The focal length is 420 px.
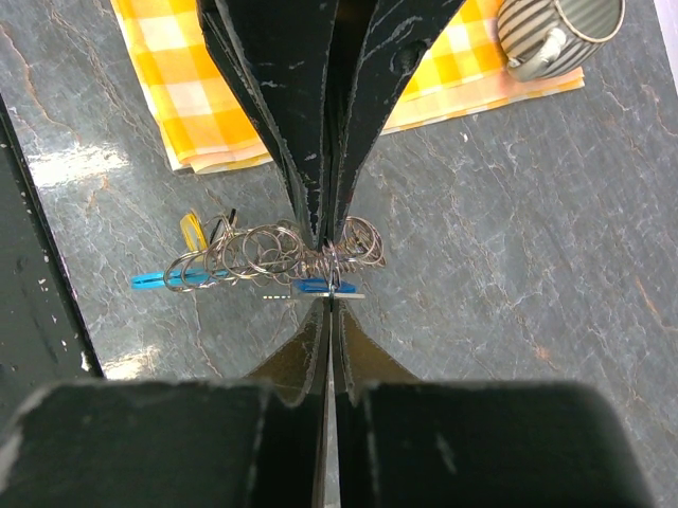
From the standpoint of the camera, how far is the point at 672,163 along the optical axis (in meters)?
0.51

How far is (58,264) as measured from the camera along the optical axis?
27.1cm

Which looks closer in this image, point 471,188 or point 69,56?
point 69,56

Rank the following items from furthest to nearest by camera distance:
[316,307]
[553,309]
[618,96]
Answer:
[618,96], [553,309], [316,307]

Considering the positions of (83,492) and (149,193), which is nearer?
(83,492)

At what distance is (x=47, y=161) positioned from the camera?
0.886ft

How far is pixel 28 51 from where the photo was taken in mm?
270

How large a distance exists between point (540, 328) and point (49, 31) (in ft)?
1.57

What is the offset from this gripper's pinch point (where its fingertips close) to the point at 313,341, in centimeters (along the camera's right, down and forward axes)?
(-0.4, 0.1, -4.3)

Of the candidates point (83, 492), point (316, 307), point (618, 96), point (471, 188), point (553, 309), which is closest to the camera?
point (83, 492)

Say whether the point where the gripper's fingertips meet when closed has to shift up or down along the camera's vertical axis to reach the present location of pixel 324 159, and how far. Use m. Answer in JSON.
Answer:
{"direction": "up", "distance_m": 0.047}

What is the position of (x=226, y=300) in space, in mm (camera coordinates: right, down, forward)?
(-82, 33, 307)

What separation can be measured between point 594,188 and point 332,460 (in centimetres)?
47.4

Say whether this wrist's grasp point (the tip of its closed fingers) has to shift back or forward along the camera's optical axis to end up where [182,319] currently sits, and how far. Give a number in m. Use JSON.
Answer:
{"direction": "forward", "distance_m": 0.147}

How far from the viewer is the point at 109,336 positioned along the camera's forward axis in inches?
10.94

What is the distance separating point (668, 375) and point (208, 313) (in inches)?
20.94

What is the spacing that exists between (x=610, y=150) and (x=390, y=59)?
0.50m

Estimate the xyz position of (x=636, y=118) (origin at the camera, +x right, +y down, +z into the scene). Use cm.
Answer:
(35.8, -16.4, 49.0)

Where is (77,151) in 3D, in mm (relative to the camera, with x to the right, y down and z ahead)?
(-175, -70, 277)

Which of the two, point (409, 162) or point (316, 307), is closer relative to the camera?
point (316, 307)

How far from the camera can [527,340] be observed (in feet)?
1.35

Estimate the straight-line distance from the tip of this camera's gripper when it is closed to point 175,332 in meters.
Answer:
0.19

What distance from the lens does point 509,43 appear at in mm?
388

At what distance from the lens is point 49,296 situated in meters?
0.27

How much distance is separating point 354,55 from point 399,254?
11.34 inches

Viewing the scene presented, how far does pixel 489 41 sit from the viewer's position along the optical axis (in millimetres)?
407

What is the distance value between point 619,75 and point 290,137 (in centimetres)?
54.8
